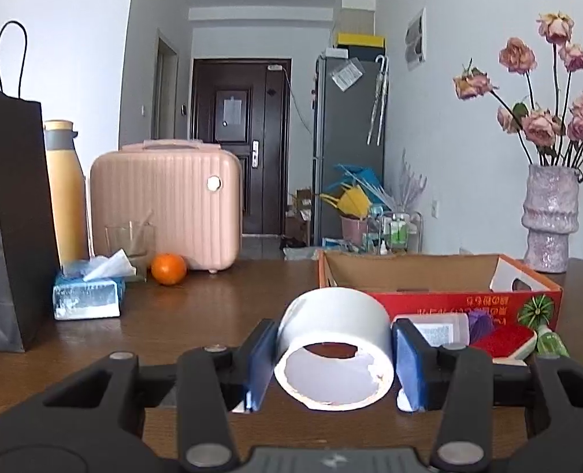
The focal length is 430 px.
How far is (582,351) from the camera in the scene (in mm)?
447

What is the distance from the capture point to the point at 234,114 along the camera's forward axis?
16.038 ft

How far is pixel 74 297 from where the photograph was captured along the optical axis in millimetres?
554

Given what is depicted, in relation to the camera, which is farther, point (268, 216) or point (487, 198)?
point (268, 216)

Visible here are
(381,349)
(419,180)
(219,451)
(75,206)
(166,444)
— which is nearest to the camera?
(219,451)

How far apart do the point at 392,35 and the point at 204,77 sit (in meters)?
2.554

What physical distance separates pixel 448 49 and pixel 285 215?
322.7 centimetres

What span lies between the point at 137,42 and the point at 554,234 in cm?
312.1

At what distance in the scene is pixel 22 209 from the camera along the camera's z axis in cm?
49.6

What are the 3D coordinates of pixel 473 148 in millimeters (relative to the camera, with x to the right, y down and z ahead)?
(774, -376, 1707)

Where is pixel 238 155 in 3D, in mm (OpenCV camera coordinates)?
(-629, -944, 4971)

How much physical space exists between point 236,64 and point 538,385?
5.168m

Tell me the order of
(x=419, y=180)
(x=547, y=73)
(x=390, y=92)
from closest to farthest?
(x=547, y=73) → (x=419, y=180) → (x=390, y=92)

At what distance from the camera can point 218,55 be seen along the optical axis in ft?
15.512

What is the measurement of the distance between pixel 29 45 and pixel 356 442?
136.85 inches

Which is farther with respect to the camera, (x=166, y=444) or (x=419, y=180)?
(x=419, y=180)

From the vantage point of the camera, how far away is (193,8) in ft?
14.187

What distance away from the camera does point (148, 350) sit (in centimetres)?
48.7

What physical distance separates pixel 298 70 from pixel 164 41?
5.641 feet

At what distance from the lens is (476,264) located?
0.709 metres

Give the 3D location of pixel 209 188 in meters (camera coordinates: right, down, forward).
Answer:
(-0.153, -0.088, 0.789)

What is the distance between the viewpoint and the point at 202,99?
4.843m

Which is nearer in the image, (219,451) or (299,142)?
(219,451)
